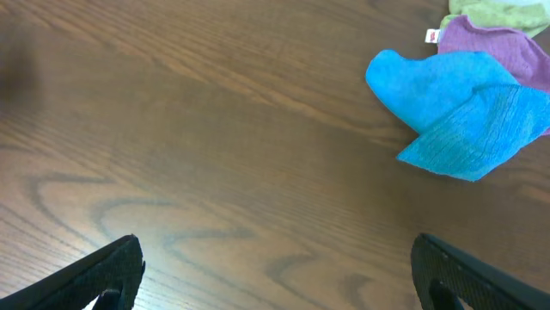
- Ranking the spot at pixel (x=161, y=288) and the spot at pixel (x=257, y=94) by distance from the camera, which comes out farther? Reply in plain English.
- The spot at pixel (x=257, y=94) sits farther back.
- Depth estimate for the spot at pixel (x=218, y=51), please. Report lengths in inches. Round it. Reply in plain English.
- Around 17 in.
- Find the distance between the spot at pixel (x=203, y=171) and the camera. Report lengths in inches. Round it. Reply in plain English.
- Estimated at 15 in.
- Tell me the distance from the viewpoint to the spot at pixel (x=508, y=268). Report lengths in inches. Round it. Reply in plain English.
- It's roughly 14 in from the lens.
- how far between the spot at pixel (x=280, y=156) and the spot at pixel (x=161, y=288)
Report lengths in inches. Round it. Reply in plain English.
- It's about 9 in.
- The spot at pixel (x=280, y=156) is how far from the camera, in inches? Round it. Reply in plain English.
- Looks like 15 in.
